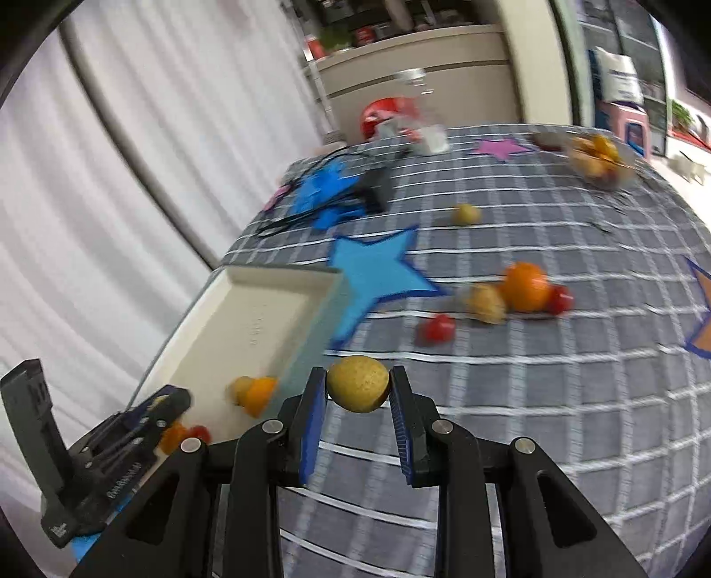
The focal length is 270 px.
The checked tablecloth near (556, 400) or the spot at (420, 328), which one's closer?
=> checked tablecloth near (556, 400)
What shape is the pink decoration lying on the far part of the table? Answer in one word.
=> Star
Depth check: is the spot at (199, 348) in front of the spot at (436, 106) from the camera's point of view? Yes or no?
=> Yes
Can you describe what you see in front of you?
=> Your black gripper is holding a round yellowish object over a table with a grey checked cloth, where there are small fruit-like items, star-shaped pieces and an open box.
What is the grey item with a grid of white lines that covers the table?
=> It is a checked tablecloth.
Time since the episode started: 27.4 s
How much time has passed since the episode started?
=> 27.4 seconds have passed since the episode started.
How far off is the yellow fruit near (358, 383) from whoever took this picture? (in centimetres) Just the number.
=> 10.5
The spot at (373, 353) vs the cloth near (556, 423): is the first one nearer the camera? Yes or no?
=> No
